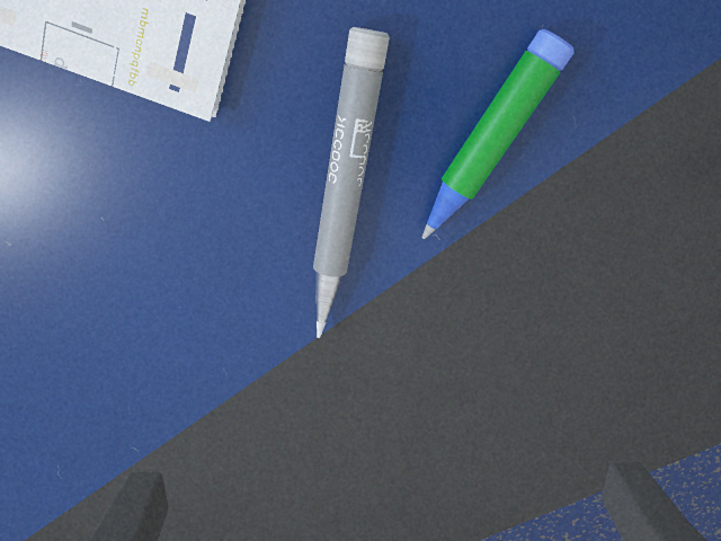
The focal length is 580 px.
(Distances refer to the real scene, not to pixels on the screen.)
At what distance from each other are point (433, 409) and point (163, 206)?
5.98 inches

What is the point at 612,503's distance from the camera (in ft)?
0.397

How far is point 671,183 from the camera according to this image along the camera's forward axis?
0.746 ft

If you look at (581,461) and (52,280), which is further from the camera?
(581,461)

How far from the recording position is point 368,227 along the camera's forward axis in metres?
0.237

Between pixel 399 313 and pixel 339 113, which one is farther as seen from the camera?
pixel 399 313

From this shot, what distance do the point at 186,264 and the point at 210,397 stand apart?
6.9 centimetres

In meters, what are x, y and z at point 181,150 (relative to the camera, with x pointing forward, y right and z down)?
(0.225, -0.069, -0.047)

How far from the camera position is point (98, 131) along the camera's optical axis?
0.222 metres

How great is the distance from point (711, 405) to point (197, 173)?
0.832 feet

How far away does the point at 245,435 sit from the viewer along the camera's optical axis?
0.929 ft

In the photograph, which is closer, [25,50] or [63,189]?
[25,50]

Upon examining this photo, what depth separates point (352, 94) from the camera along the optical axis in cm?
20.2

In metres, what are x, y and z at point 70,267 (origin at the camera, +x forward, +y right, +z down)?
(0.247, -0.124, -0.001)

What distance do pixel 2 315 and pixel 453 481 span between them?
226 millimetres

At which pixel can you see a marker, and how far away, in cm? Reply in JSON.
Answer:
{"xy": [347, 162], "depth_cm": 21.2}

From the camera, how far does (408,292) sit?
24.9cm

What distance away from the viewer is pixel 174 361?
0.266 meters
